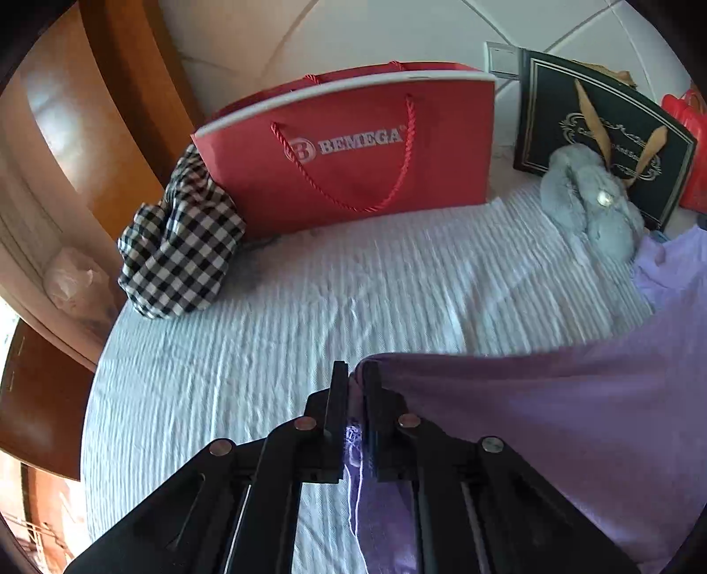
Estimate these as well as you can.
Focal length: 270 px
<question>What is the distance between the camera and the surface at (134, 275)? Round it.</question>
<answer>20 centimeters</answer>
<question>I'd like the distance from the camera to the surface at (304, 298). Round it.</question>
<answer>24 centimeters</answer>
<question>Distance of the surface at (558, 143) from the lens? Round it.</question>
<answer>24 centimeters</answer>
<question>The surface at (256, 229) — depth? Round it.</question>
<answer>29 centimeters</answer>
